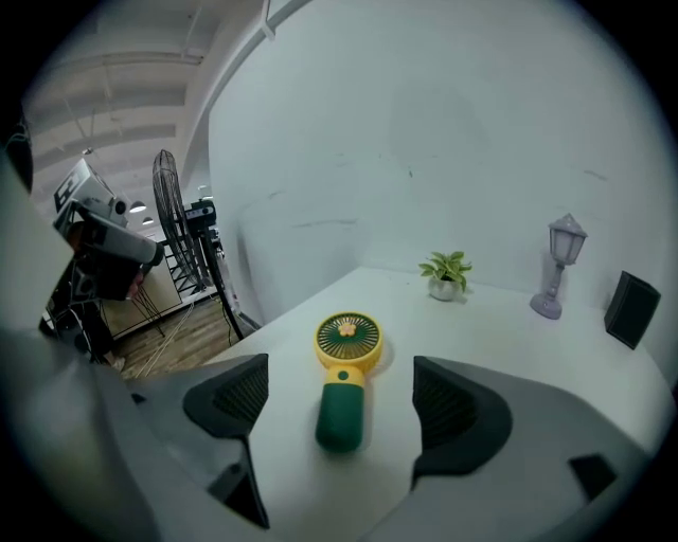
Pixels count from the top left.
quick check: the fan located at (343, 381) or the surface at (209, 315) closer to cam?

the fan located at (343, 381)

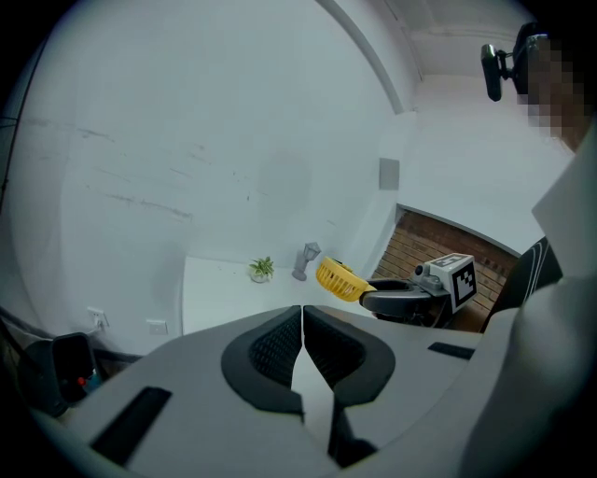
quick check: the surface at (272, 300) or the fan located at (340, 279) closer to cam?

the fan located at (340, 279)

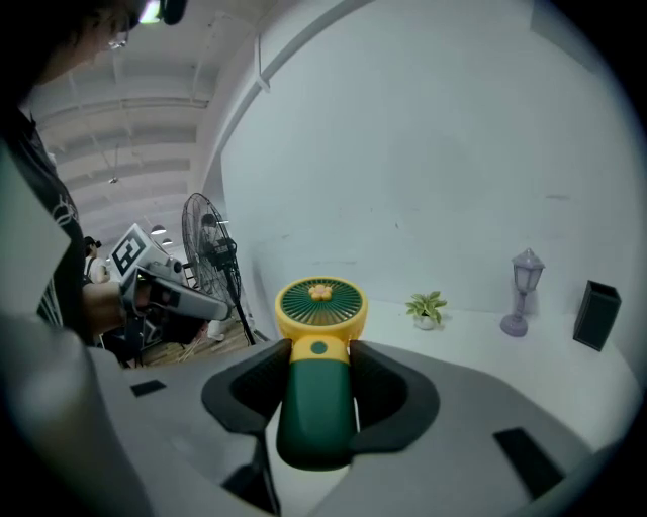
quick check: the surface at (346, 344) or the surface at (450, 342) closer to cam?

the surface at (346, 344)

